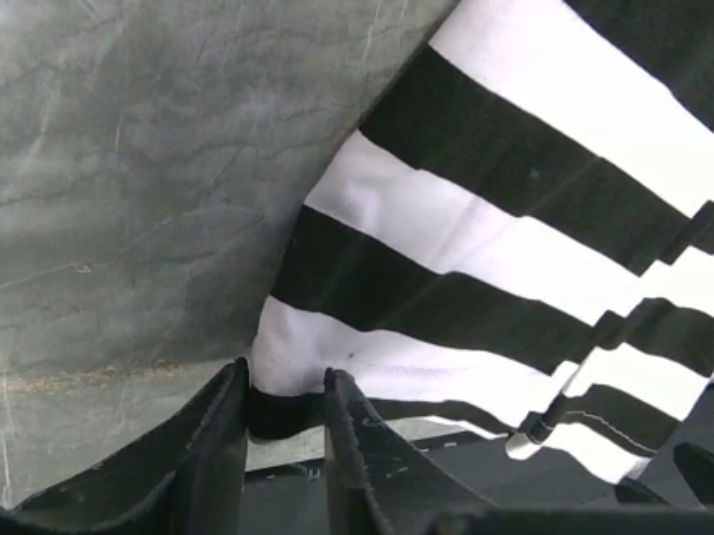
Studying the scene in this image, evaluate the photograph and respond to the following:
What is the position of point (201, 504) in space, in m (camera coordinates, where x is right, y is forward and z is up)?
(-0.022, 0.091, -0.034)

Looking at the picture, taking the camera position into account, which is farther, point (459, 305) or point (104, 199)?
point (459, 305)

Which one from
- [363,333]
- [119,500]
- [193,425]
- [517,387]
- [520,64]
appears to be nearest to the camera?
[119,500]

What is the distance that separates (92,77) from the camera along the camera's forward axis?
0.10m

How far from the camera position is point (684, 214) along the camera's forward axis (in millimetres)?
176

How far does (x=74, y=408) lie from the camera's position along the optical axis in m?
0.15

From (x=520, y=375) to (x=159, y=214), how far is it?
113 mm

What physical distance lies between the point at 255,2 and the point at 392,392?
101 mm

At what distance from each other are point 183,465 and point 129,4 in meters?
0.07

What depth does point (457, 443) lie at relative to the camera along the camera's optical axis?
0.750 feet

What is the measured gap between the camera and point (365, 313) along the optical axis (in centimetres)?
15.0

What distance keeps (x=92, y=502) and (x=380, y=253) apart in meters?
0.09

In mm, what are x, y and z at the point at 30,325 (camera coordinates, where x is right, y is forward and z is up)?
(-66, 128, -12)

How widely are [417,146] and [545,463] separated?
180 millimetres

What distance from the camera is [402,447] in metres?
0.10

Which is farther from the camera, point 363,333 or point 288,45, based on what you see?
point 363,333

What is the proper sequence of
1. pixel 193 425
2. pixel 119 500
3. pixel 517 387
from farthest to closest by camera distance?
pixel 517 387
pixel 193 425
pixel 119 500

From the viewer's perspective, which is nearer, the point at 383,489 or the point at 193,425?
the point at 383,489

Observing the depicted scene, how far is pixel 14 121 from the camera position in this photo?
4.03 inches

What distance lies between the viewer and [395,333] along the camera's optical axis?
6.18 inches

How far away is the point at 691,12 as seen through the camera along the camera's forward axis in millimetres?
138

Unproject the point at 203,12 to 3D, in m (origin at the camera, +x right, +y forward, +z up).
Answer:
(-0.025, 0.105, 0.041)

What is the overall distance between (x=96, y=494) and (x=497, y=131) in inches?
3.99
